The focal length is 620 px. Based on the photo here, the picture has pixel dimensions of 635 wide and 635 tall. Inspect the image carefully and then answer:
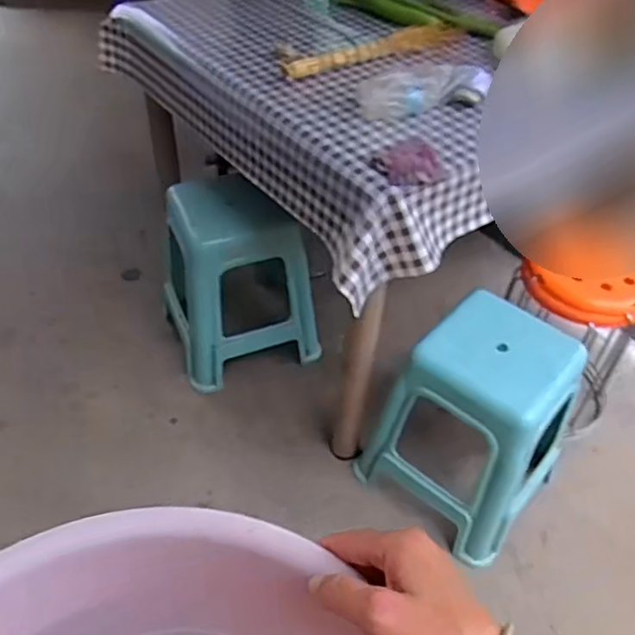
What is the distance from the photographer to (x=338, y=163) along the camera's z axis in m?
1.071

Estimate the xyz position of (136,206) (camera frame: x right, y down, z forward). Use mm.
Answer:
(-614, -377, 2105)

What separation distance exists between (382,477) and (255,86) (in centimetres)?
93.1

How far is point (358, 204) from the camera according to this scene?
103.9 cm

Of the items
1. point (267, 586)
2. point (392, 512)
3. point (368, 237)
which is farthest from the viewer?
point (392, 512)

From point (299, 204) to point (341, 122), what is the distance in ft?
0.564

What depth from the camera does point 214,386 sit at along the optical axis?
167.6cm

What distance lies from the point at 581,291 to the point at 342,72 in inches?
27.97

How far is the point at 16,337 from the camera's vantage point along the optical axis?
1864 mm

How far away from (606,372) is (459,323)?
794 millimetres

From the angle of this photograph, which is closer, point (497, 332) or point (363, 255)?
point (363, 255)

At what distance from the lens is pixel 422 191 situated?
104.5cm

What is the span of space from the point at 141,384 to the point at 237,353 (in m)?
0.274

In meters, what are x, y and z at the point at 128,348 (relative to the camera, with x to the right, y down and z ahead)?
(-0.549, 0.089, 1.804)

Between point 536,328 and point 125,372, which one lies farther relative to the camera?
point 125,372

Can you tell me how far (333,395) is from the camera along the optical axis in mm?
1618

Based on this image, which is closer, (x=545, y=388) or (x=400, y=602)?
(x=400, y=602)

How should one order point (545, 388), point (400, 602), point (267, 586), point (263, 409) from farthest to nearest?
1. point (263, 409)
2. point (545, 388)
3. point (267, 586)
4. point (400, 602)

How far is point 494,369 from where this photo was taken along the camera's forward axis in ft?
4.050

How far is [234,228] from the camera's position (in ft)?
5.021

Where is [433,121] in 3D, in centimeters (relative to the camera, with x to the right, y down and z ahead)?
(22.2, -37.5, 118.3)

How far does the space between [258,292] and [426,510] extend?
94.4cm

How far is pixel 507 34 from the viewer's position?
1.382 metres
